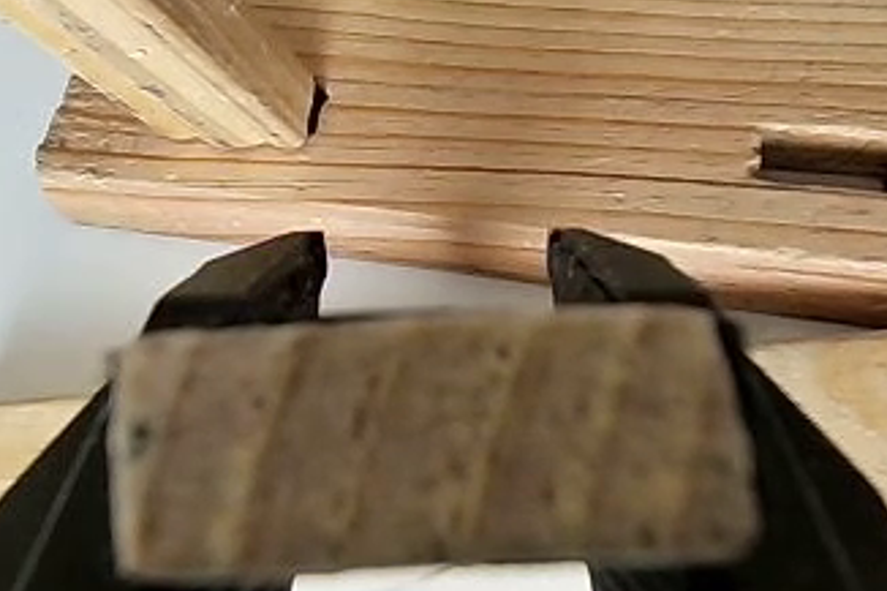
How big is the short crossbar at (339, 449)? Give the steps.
Real size ≈ 4.5 cm
Edge pixels: (109, 461), (742, 430)
Apparent size = √((742 − 109)² + (461 − 430)²) = 634 px
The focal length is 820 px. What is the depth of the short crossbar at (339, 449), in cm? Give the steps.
Depth = focal length × real size ÷ apparent size = 820 × 4.5 ÷ 634 = 5.8 cm
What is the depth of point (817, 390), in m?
0.152
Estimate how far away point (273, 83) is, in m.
0.164
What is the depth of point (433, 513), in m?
0.056
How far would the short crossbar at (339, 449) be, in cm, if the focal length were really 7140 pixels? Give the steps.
Depth = focal length × real size ÷ apparent size = 7140 × 4.5 ÷ 634 = 50.7 cm
